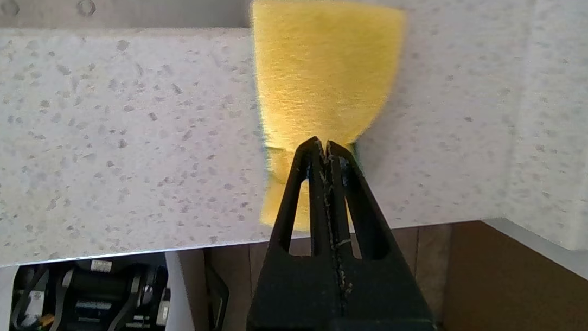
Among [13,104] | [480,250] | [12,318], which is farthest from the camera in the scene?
[480,250]

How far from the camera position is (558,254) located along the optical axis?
178 mm

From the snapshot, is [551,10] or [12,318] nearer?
[551,10]

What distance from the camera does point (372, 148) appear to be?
167 millimetres

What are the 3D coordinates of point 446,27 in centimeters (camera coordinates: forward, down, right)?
(16.2, -6.4, 7.1)

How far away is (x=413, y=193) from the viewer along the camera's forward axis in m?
0.175

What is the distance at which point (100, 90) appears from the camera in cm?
14.4

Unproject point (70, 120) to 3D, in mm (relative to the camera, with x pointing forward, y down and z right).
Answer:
(143, -19, -93)

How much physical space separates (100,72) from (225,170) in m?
0.065

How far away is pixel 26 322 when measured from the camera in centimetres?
76.4

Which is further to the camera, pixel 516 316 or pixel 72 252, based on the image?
pixel 516 316

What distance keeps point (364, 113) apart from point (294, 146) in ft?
0.102

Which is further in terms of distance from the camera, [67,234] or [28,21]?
[28,21]

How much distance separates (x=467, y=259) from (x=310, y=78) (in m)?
1.146

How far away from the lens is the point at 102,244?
6.10 inches

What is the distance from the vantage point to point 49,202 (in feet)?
0.485

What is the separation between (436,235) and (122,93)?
1.190m

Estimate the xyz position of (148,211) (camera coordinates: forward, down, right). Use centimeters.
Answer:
(15.6, 2.1, -6.5)

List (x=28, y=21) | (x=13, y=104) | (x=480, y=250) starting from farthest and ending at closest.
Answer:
(x=480, y=250) → (x=28, y=21) → (x=13, y=104)

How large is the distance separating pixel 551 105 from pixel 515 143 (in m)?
0.024

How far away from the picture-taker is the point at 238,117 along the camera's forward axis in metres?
0.155

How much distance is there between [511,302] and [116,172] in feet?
3.576

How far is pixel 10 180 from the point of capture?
0.471ft
